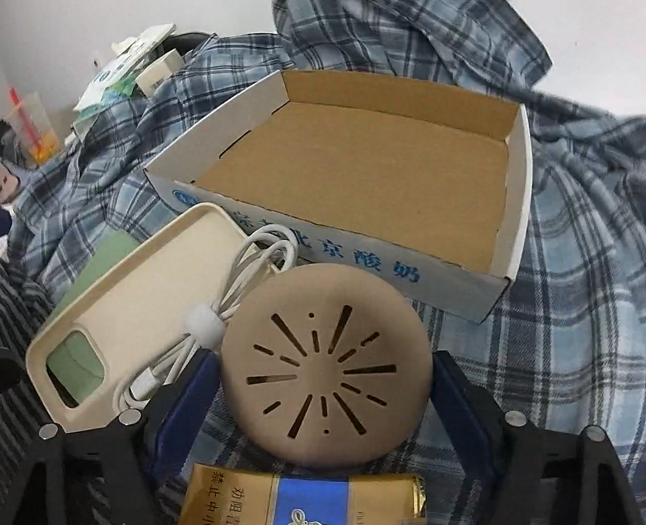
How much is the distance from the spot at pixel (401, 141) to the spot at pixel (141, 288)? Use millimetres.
Around 216 mm
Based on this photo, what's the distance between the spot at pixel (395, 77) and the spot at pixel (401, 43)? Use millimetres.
Around 35 mm
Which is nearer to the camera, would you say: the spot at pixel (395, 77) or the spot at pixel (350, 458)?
The spot at pixel (350, 458)
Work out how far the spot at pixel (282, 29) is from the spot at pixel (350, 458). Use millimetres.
Around 364 mm
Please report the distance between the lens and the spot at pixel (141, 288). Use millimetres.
Around 146 mm
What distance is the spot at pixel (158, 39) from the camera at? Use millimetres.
Around 387 mm
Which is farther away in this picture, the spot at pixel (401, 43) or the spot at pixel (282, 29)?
The spot at pixel (282, 29)
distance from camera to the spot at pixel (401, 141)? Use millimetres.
Around 238 mm
